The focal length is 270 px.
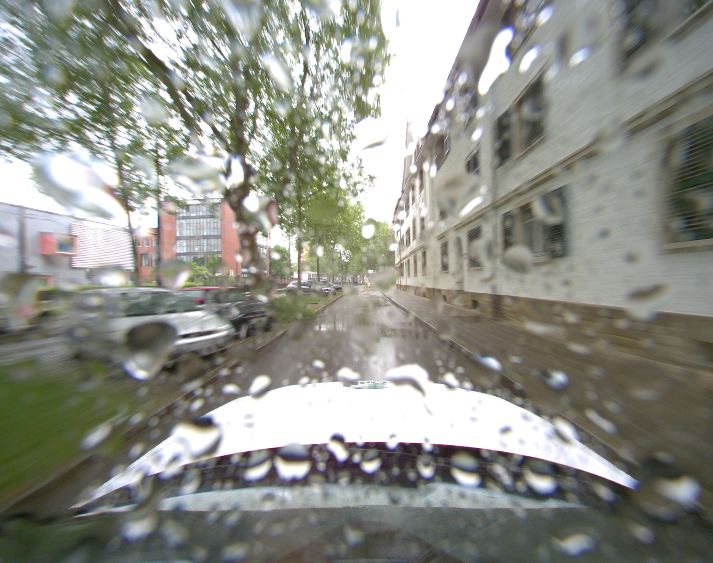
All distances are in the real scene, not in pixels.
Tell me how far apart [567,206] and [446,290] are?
28.8 ft

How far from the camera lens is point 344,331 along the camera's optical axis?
863 centimetres

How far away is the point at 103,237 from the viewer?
1050 inches

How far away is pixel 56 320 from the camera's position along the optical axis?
981 cm

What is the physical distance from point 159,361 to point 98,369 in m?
2.34

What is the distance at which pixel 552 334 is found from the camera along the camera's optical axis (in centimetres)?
616

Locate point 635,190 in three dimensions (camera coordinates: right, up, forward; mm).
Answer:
(4483, 1444, 4367)

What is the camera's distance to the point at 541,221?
7.01 m

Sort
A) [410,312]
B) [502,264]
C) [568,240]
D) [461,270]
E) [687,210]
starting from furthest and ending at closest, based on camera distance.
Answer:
1. [461,270]
2. [410,312]
3. [502,264]
4. [568,240]
5. [687,210]

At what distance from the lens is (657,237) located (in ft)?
13.1

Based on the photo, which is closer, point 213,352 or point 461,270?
point 213,352

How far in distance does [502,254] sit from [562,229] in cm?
258

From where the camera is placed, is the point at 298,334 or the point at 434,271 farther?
the point at 434,271

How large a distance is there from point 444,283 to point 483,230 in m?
5.37

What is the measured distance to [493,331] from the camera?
272 inches

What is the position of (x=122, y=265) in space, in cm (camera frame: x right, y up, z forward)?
(-2550, 155, 2843)

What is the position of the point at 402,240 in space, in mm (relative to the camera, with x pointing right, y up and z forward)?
(4741, 4609, 31310)

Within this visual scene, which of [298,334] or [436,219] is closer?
[298,334]

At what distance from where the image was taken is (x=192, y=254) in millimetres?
51674

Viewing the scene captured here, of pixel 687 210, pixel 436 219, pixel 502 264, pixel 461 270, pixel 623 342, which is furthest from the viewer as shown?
pixel 436 219

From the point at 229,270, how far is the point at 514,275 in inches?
2135

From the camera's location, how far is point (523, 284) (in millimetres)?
7496

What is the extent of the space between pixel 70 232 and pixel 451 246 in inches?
1289
